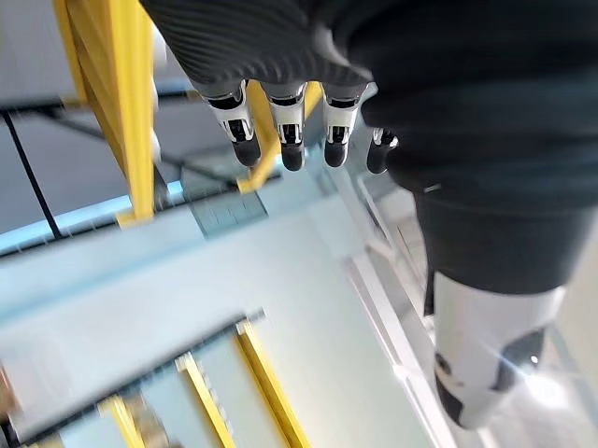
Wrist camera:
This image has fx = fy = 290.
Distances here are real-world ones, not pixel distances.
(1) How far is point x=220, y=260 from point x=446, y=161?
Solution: 1.826 meters
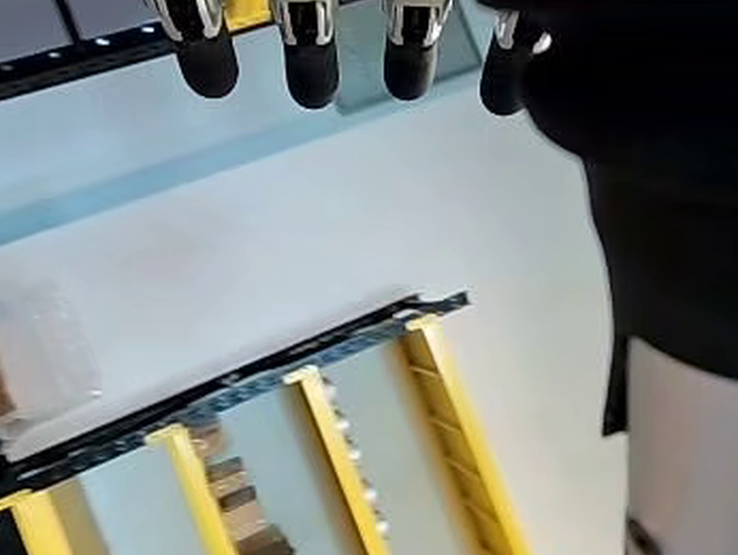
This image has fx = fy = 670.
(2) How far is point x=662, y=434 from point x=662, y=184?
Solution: 0.039 meters
